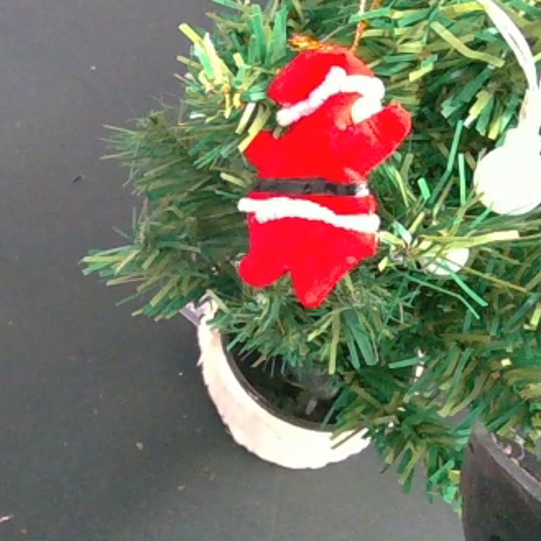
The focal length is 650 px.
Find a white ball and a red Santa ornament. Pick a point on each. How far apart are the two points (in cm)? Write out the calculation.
White ball: pixel (512, 178), depth ≈ 13.6 cm
Red Santa ornament: pixel (309, 209), depth ≈ 14.2 cm
Difference across the image ≈ 4.2 cm
Depth difference = 14.2 − 13.6 = 0.6 cm
Distance = √(difference across the image² + depth difference²) = √(4.2² + 0.6²) = 4.2 cm
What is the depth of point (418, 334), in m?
0.211
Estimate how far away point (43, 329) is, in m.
0.374
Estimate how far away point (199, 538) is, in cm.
31.5
